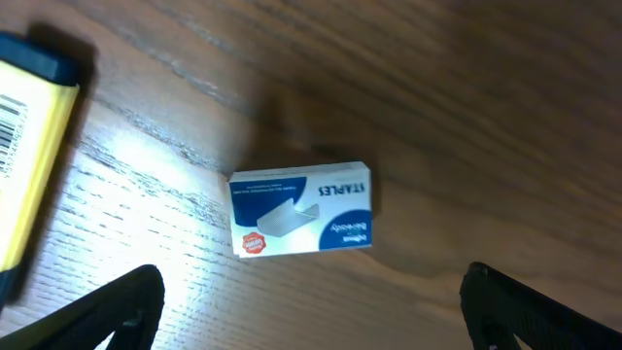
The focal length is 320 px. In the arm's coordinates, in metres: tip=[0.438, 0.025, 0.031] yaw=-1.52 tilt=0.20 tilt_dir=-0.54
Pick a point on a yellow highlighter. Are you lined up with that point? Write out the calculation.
Yellow highlighter: pixel (40, 87)
Spot straight below the gripper: (300, 247)
Error right in the picture ≈ -0.081 m
Error up in the picture ≈ 0.058 m
Picture right, in the arm's axes = (cos(yaw), sin(yaw)) = (cos(-1.52), sin(-1.52)) = (0.051, -0.999)
Picture up, in the arm's axes = (-sin(yaw), cos(yaw)) = (0.999, 0.051)
Move = error right × picture right + error up × picture up = -0.081 × (0.051, -0.999) + 0.058 × (0.999, 0.051) = (0.054, 0.084) m
New position = tip + move = (0.438, 0.025) + (0.054, 0.084) = (0.492, 0.109) m
Distance to move = √(0.054² + 0.084²) = 0.100 m
Lined up (within 0.02 m)? 0.100 ≥ 0.02, so no
